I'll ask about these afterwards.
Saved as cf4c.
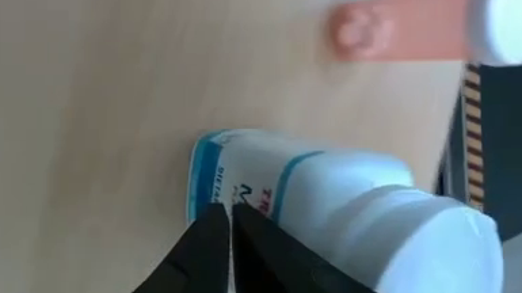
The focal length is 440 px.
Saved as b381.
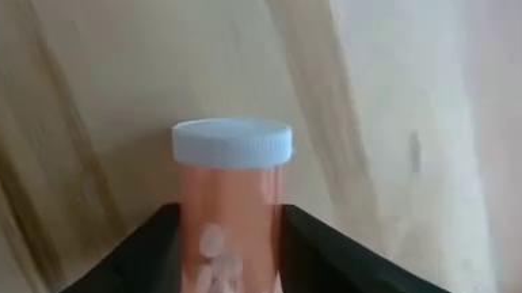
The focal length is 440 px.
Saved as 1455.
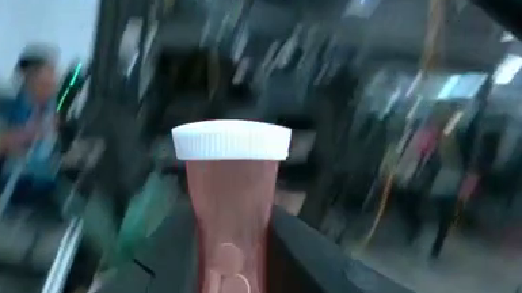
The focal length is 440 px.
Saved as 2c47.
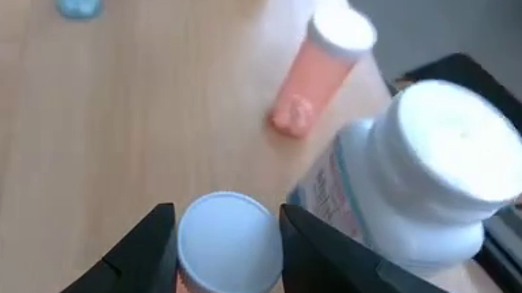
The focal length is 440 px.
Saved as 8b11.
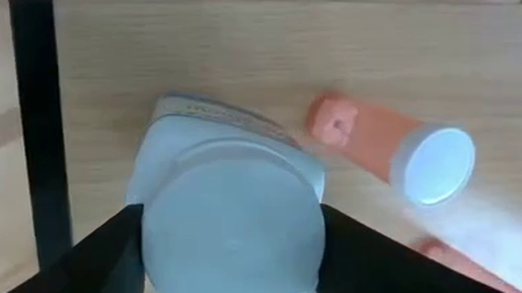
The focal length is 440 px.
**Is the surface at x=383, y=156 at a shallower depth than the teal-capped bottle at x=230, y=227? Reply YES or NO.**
NO.

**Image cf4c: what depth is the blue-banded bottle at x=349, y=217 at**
Depth: 4.0 inches.

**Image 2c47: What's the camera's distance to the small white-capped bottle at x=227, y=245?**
That's 4.0 inches.

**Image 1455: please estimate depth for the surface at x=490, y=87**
The surface at x=490, y=87 sits about 150.9 inches away.

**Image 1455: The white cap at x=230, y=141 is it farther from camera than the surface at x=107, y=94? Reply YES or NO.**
NO.

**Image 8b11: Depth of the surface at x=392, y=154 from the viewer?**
I'd estimate 5.9 inches.

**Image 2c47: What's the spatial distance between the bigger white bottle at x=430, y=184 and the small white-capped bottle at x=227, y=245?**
Around 2.7 inches, point to point.

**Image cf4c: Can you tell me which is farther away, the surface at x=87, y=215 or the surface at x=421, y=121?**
The surface at x=421, y=121 is further away.

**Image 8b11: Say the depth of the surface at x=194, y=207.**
I'd say 3.5 inches.

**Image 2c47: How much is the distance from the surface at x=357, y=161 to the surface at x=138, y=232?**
It's about 3.7 inches.

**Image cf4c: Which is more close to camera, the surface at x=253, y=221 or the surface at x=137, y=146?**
It looks like the surface at x=253, y=221 is nearer.

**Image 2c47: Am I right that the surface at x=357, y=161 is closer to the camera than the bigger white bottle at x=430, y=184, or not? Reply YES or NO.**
NO.

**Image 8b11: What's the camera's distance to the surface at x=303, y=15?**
Its depth is about 7.8 inches.

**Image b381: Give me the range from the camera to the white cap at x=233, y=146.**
Roughly 3.6 inches from the viewpoint.

